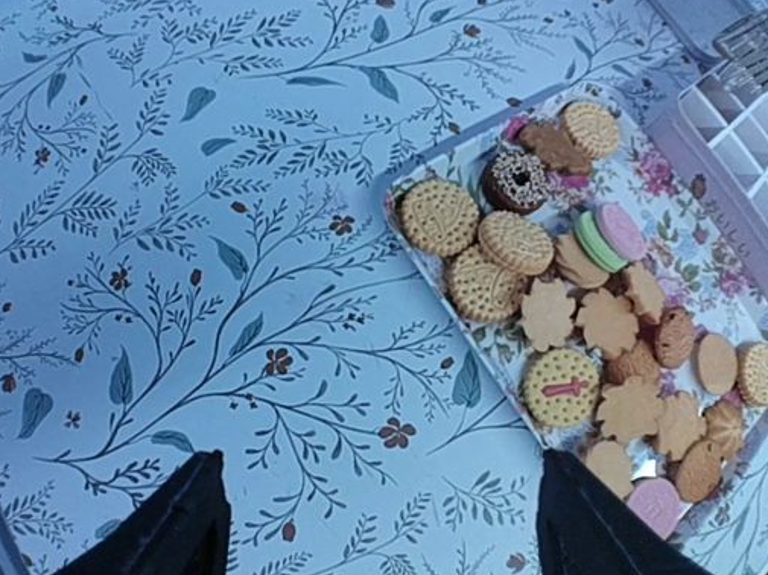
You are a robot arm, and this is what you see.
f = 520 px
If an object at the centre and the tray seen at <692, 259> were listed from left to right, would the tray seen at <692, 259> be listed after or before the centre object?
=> After.
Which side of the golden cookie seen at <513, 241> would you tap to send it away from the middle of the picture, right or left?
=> Left.
